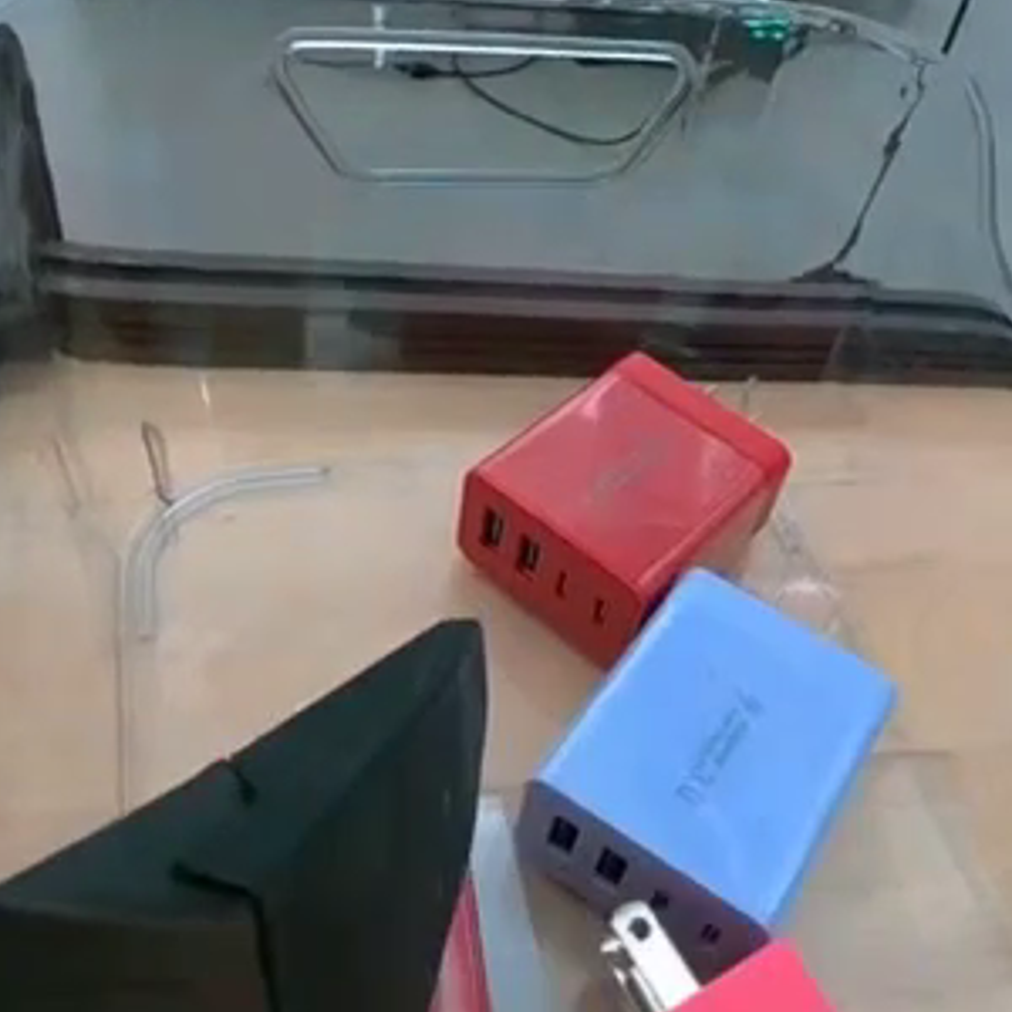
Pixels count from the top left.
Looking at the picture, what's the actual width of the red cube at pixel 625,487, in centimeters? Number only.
4.8

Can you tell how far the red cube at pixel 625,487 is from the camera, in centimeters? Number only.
22.6

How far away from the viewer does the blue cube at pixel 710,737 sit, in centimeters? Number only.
18.7

